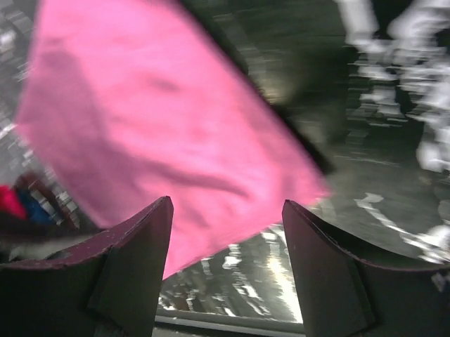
After a 35 centimeters push forward along its pointing axis, is the end effector still shy of the small red cloth at 10,203? No.
You're trying to reach the small red cloth at 10,203. Move left or right? left
